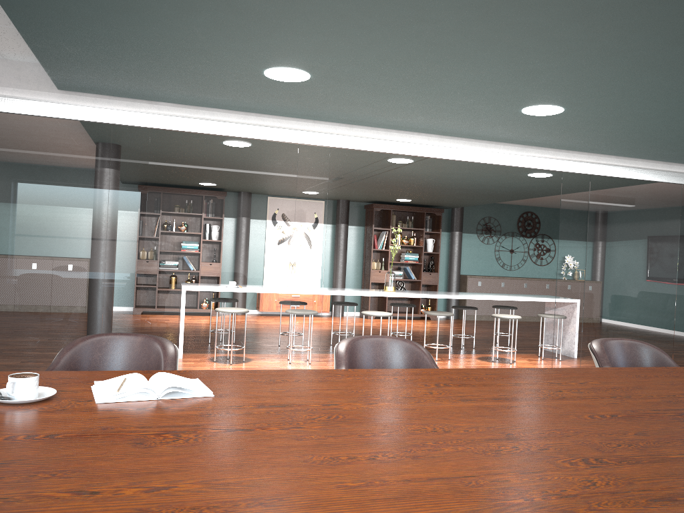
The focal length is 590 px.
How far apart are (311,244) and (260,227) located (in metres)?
0.39

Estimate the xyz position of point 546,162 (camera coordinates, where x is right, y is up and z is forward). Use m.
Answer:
(1.68, 0.77, 4.89)

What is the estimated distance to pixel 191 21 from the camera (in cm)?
248

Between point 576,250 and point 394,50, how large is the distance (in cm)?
304

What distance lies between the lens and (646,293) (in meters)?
5.23

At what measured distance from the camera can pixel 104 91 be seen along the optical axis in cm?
371

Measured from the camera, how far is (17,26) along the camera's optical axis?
265cm

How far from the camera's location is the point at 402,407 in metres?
1.52

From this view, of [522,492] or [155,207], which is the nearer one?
[522,492]

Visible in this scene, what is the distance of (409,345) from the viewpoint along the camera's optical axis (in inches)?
95.0

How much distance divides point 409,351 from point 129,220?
94.7 inches

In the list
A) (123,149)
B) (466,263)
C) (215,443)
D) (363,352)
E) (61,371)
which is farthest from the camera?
(466,263)

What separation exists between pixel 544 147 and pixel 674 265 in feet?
5.70

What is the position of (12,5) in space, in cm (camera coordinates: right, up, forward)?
(-134, 102, 241)

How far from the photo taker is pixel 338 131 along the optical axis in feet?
14.1

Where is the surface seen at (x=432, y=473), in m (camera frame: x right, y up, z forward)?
(0.16, -0.39, 1.06)

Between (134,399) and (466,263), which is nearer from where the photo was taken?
(134,399)

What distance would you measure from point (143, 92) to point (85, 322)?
1548 mm

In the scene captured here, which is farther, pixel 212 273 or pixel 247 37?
pixel 212 273

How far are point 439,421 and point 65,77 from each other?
3.09m

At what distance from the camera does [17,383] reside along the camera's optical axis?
4.56 ft

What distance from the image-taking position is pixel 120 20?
251 centimetres

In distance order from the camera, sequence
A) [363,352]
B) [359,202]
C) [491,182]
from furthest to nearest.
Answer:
[359,202], [491,182], [363,352]
